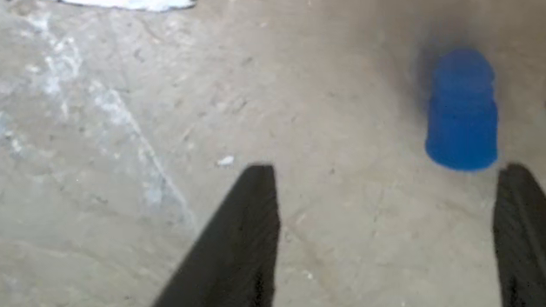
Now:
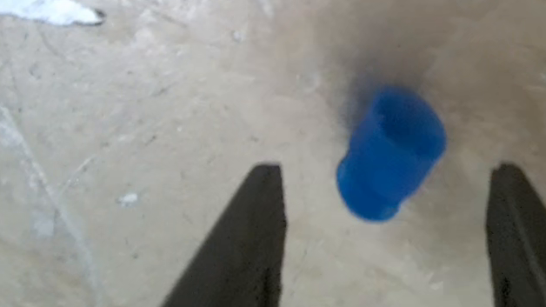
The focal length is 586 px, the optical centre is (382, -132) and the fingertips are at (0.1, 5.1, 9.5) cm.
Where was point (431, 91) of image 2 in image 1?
[479, 35]
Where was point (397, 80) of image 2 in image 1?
[449, 29]
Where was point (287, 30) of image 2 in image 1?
out of view
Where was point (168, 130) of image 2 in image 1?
[256, 95]
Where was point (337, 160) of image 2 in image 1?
[403, 106]
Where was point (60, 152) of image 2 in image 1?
[164, 126]
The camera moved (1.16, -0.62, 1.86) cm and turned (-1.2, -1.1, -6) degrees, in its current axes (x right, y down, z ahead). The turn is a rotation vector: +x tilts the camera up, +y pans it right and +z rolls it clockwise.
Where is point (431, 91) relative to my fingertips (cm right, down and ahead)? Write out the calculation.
Match in image 1: (479, 35)
Lens distortion: small
Without the rotation = (479, 35) rotated by (1.2, 1.1, 6) degrees = (473, 32)
Parallax in y = 32 - 91 = -59 px
Pixels from centre = 32 - (-132) = 164 px
Depth = (focal length * move down - pixels from centre * move ahead) / parallax = (586 * (-0.62) - 164 * 1.86) / (-59) = (-363.32 - 305.04) / (-59) = -668.36 / (-59) = 11.3 cm
Right of the camera ~ 0.9 cm
Down from the camera ~ 4.0 cm
From the fingertips = (right, down, depth) - fingertips = (0.9, 4.0, 11.3) - (0.1, 5.1, 9.5) = (0.8, -1.1, 1.8) cm
Would the fingertips close on that exact spot? no
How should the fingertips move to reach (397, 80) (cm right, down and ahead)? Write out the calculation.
Match in image 1: (449, 29)
Lens distortion: small
Without the rotation = (449, 29) rotated by (1.2, 1.1, 6) degrees = (443, 23)
Parallax in y = 23 - 80 = -57 px
Pixels from centre = 23 - (-132) = 155 px
Depth = (focal length * move down - pixels from centre * move ahead) / parallax = (586 * (-0.62) - 155 * 1.86) / (-57) = (-363.32 - 288.3) / (-57) = -651.62 / (-57) = 11.4 cm
Right of the camera ~ 0.3 cm
Down from the camera ~ 3.9 cm
From the fingertips = (right, down, depth) - fingertips = (0.3, 3.9, 11.4) - (0.1, 5.1, 9.5) = (0.2, -1.2, 1.9) cm
Would the fingertips close on that exact spot? no
